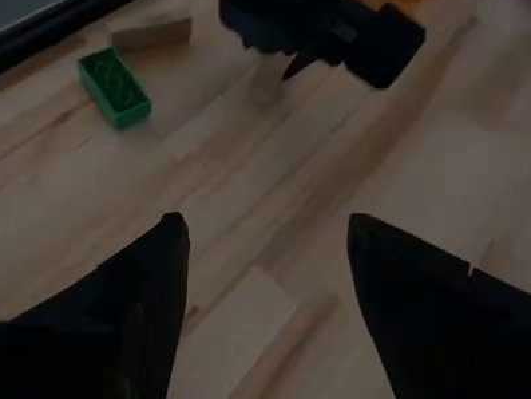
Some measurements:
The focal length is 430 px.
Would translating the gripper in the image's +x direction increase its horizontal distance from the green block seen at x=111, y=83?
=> yes
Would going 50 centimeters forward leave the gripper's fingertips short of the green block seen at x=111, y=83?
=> no
